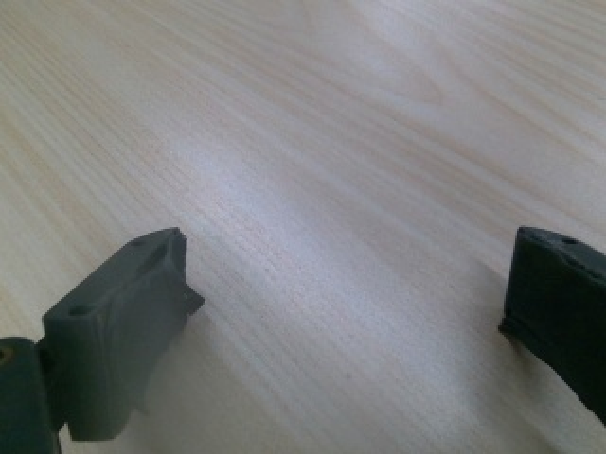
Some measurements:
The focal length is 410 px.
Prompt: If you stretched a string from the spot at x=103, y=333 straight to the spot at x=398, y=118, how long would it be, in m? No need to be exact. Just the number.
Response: 0.11

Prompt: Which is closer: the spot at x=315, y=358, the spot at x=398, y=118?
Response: spot at x=315, y=358

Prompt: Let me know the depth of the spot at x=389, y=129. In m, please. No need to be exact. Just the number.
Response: 0.13

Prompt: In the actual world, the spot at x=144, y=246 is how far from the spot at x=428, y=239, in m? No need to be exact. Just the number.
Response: 0.07

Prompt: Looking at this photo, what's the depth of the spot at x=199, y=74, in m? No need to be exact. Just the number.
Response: 0.14

